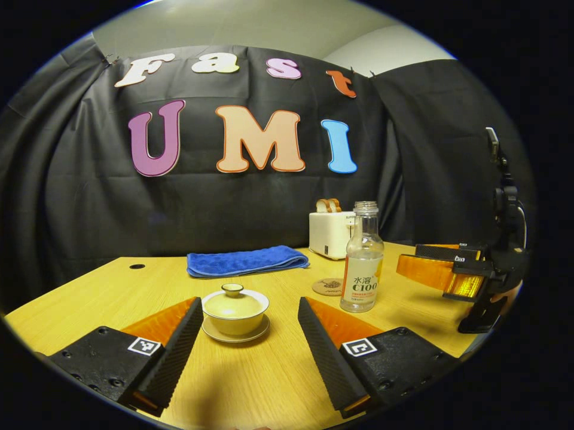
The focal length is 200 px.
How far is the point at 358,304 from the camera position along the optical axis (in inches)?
10.13

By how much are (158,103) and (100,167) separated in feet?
1.278

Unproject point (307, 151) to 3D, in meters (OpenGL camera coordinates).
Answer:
(0.092, 0.290, -0.745)

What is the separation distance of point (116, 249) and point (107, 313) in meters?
0.493

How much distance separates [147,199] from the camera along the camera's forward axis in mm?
564

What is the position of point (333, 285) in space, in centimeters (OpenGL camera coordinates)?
(10.6, -16.7, -37.8)

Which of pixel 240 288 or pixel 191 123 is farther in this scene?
pixel 191 123

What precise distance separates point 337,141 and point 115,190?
957 mm

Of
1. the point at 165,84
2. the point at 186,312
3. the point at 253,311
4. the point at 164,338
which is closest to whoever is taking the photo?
the point at 164,338

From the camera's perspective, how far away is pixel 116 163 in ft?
1.606

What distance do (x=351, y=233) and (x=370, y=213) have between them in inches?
12.59

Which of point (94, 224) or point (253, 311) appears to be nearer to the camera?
point (253, 311)

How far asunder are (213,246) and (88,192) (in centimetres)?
57.6

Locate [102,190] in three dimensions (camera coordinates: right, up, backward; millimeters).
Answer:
(-682, 114, -465)

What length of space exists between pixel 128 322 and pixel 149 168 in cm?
59.9

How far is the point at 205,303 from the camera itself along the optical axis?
0.194m

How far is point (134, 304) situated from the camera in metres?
0.231

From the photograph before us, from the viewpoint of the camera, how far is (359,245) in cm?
26.6

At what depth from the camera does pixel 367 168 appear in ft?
2.749

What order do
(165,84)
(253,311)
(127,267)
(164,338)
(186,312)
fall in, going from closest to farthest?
(164,338) → (186,312) → (253,311) → (127,267) → (165,84)

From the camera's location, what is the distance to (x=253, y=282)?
41.7 centimetres

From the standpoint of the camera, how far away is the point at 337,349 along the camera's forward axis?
0.072 meters

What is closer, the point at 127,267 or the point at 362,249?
the point at 362,249
